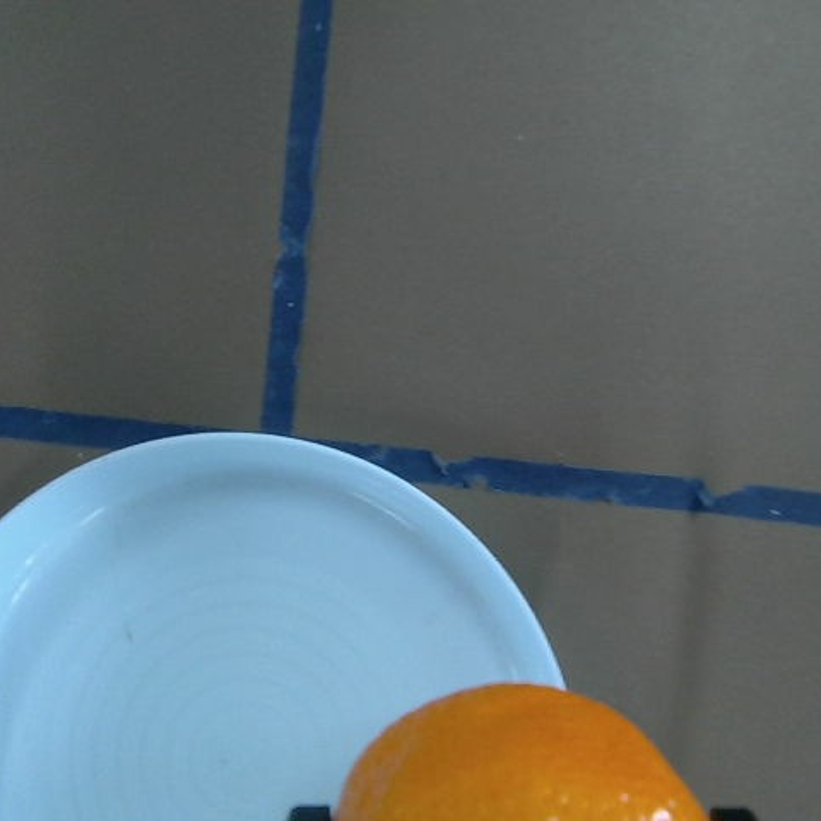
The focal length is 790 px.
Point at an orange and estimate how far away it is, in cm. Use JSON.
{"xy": [493, 751], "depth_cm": 14.1}
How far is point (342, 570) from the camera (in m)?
0.229
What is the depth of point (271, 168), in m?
0.241
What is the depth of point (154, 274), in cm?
24.0
